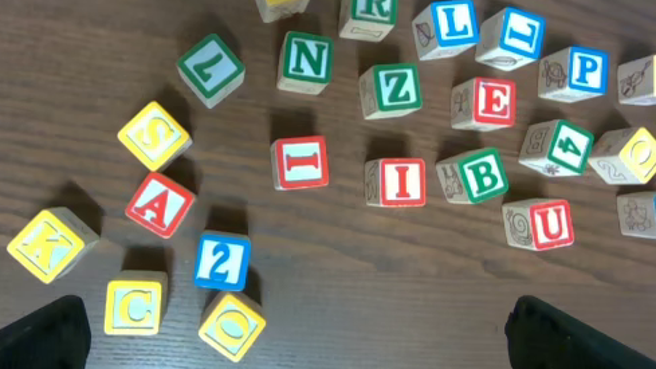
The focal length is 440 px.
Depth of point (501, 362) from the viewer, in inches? 12.8 in
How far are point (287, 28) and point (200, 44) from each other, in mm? 68 mm
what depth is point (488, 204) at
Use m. 0.325 m
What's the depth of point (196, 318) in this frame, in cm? 27.6 cm
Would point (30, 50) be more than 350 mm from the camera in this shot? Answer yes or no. no
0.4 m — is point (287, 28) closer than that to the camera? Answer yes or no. yes
